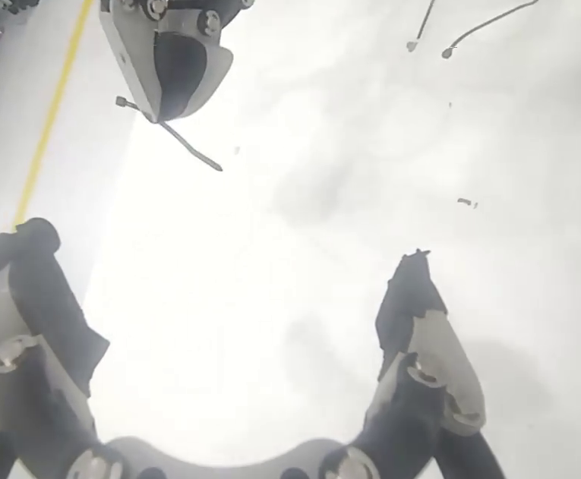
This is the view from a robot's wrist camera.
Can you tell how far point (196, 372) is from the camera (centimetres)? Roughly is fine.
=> 32 centimetres
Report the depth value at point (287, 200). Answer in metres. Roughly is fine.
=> 0.32 metres
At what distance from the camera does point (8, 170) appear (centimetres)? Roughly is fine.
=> 183 centimetres
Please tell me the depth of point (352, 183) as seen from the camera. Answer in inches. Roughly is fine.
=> 12 inches
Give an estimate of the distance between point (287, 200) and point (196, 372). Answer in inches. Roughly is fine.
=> 7 inches
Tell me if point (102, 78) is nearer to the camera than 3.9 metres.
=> Yep
